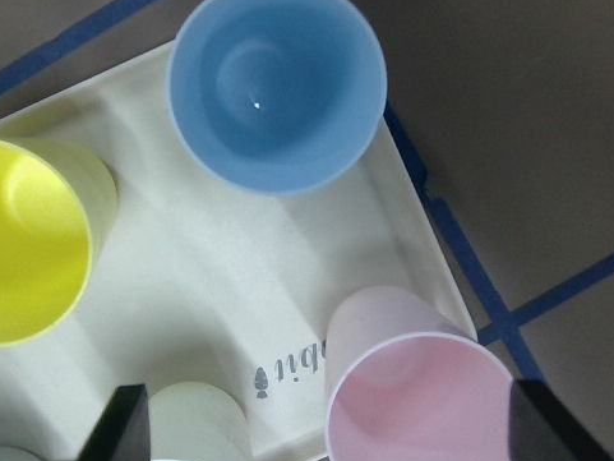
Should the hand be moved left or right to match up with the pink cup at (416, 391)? right
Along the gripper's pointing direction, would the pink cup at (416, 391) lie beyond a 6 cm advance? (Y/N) Y
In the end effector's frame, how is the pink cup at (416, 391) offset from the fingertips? right 5.4 cm, down 5.6 cm and forward 12.0 cm
